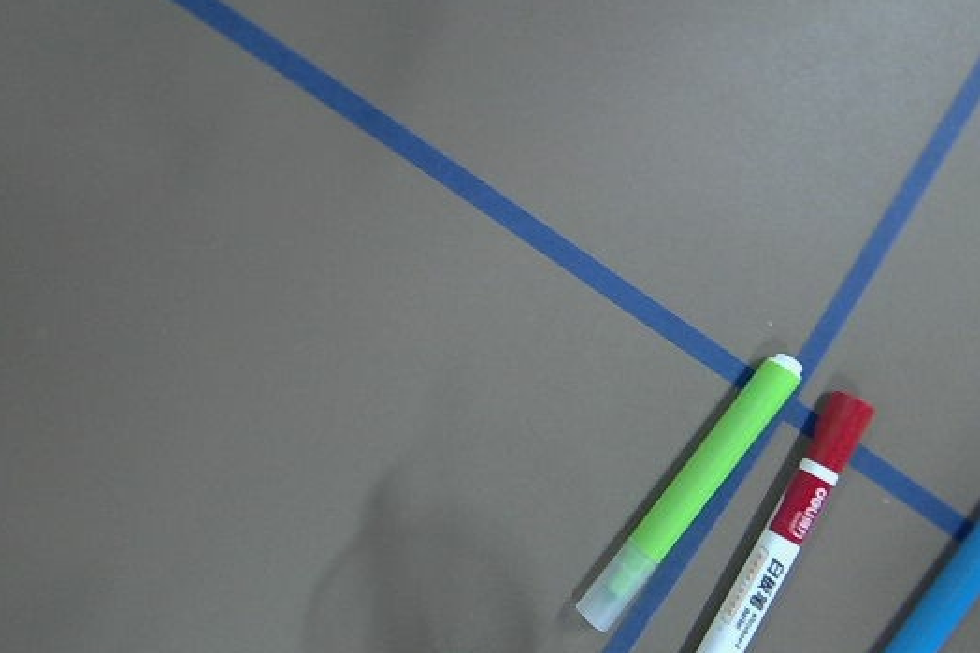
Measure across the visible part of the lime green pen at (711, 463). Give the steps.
Physical size ≈ 13.3 cm
Endpoints: (589, 622), (792, 358)
Size in pixels = √((792 − 589)² + (622 − 358)²) = 333 px
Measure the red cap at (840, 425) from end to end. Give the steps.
Physical size ≈ 3.0 cm
Endpoints: (822, 463), (855, 397)
Size in pixels = √((855 − 822)² + (463 − 397)²) = 74 px
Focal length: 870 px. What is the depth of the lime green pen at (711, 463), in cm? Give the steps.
Depth = focal length × physical size / size in pixels = 870 × 13.3 / 333 = 34.7 cm
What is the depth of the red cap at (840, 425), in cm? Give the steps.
Depth = focal length × physical size / size in pixels = 870 × 3.0 / 74 = 35.3 cm
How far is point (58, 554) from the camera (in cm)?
33.1
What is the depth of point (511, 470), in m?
0.35
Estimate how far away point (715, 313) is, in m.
0.35
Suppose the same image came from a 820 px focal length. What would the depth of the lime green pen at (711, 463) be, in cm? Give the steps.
Depth = focal length × physical size / size in pixels = 820 × 13.3 / 333 = 32.8 cm
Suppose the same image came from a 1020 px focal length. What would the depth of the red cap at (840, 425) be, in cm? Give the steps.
Depth = focal length × physical size / size in pixels = 1020 × 3.0 / 74 = 41.4 cm
